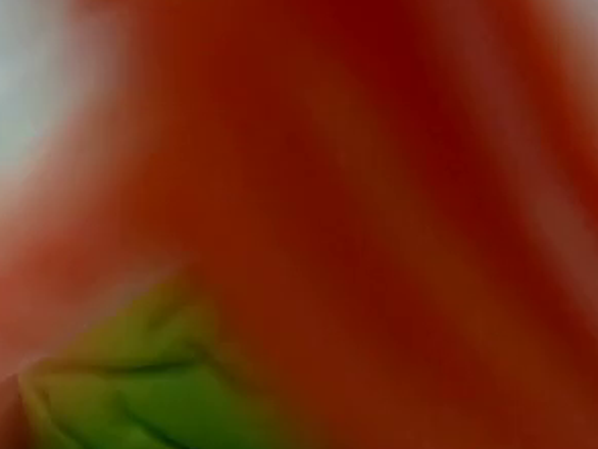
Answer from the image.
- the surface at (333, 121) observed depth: 18.3 centimetres.
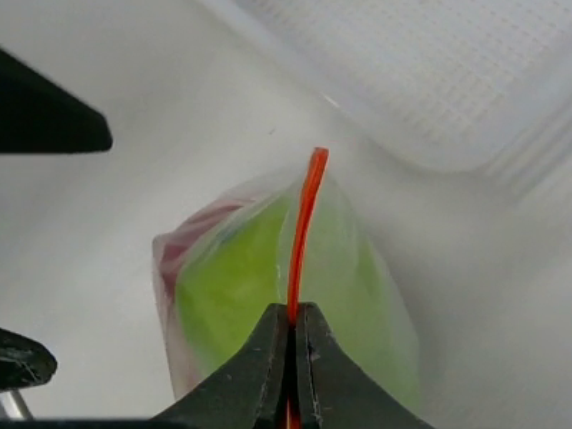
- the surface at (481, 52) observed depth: 40.1 centimetres.
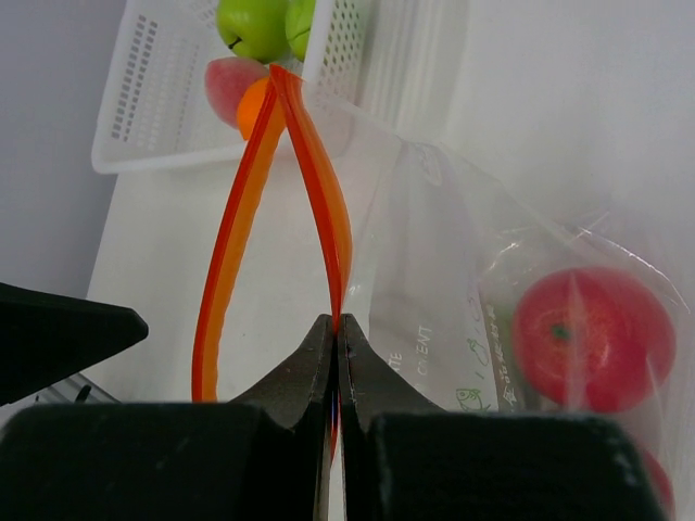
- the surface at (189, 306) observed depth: 51.3 centimetres.
